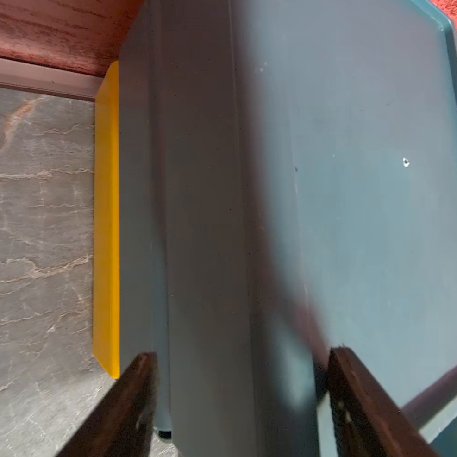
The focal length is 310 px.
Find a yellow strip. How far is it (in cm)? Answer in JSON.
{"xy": [106, 276], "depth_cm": 21.7}
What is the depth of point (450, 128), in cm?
18.8
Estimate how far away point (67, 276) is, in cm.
25.1
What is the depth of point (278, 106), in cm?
9.5
